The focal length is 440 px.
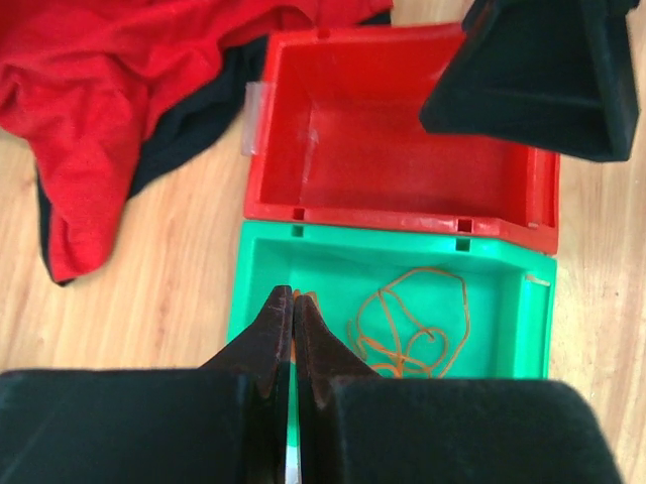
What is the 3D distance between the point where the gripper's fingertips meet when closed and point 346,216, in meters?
0.102

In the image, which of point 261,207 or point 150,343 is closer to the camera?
point 261,207

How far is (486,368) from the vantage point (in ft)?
0.929

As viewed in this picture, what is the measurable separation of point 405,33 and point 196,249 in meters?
0.215

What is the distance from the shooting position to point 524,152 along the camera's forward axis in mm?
270

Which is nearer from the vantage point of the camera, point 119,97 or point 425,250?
point 425,250

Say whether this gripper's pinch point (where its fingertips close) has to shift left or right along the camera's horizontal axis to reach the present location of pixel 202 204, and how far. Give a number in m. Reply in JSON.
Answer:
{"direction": "left", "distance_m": 0.088}

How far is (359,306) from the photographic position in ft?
1.015

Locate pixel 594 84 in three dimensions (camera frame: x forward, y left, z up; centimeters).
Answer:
(13.6, -8.1, 4.8)

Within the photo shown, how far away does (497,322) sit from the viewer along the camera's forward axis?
28.6cm

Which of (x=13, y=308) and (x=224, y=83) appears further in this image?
(x=13, y=308)

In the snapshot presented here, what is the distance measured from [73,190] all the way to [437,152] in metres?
0.280

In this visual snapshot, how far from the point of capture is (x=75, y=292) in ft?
1.189

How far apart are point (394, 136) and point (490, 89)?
0.167 m

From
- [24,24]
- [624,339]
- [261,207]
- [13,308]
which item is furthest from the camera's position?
[13,308]

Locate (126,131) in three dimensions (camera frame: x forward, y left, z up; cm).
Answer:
(33.9, 15.7, 8.8)

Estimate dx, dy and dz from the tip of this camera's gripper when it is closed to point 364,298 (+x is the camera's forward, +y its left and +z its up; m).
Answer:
(0.161, -0.039, -0.020)

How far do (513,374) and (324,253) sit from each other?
130 mm

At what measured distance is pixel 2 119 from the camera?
36.0 cm

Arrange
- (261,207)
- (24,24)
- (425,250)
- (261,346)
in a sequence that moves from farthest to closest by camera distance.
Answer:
(24,24) → (261,207) → (425,250) → (261,346)

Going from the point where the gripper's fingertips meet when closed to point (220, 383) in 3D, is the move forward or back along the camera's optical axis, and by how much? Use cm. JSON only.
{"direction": "back", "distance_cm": 11.5}

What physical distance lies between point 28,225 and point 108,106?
146 millimetres

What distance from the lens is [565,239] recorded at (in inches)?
11.45

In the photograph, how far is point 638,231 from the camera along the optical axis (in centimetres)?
28.3

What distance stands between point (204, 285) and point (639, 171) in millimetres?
310

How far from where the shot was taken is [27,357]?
1.191 ft

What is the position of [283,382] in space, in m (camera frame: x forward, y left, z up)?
(0.073, 0.007, -0.024)
